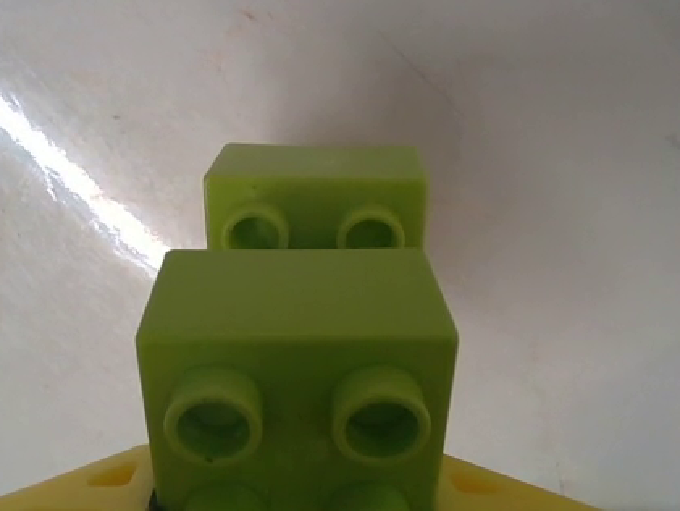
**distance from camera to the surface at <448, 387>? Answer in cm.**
approx. 7.0 cm

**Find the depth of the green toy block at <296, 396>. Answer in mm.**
approx. 69 mm

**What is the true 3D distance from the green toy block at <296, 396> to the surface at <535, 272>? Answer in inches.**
approx. 4.0 in

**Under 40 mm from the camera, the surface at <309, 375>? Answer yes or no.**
no

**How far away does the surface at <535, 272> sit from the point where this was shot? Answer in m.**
approx. 0.157 m

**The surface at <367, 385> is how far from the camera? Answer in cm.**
approx. 6.6 cm

